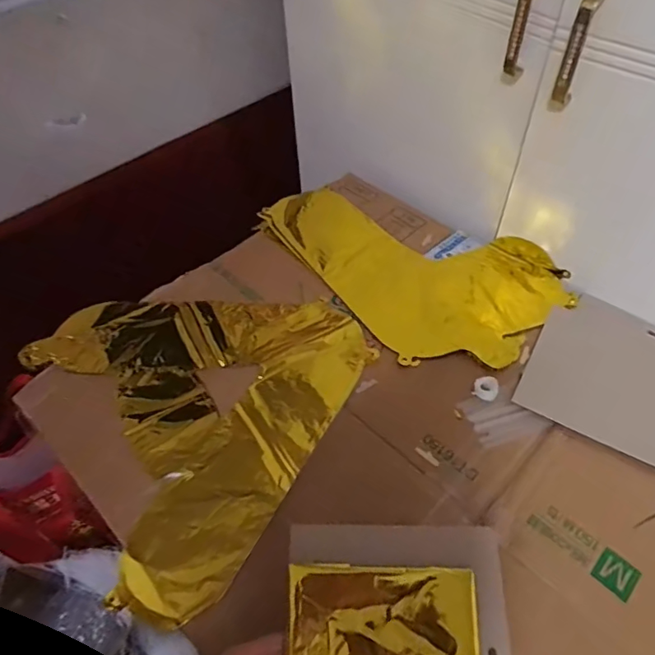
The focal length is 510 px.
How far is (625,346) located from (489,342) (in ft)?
0.526

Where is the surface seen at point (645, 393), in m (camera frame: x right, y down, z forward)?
(0.353, 0.073, 0.571)

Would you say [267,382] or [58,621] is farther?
[58,621]

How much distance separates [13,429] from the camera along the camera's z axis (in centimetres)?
105.4

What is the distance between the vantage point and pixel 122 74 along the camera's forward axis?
3.080 feet

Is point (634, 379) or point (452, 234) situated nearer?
point (634, 379)

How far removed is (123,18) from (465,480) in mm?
903

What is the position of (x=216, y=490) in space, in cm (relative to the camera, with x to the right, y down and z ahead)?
(-11.3, 16.5, 52.4)

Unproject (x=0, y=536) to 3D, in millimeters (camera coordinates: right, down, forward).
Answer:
(-660, 421, 1039)

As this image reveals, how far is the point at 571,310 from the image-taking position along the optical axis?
64.8 centimetres

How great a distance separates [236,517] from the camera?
50.7 cm

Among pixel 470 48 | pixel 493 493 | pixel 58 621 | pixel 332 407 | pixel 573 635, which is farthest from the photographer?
pixel 58 621

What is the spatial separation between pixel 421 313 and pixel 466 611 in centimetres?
35.2

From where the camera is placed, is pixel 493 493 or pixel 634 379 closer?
pixel 493 493

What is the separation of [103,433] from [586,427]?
0.524 m

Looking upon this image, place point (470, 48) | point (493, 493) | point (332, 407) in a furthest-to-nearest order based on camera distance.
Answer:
point (470, 48), point (332, 407), point (493, 493)

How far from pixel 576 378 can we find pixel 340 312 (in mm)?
286

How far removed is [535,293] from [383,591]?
0.437 meters

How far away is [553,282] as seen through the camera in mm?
680

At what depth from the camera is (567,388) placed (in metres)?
0.575

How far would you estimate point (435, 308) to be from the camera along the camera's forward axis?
2.161 feet

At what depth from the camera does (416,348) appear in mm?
618

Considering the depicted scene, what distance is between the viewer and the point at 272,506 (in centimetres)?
51.3
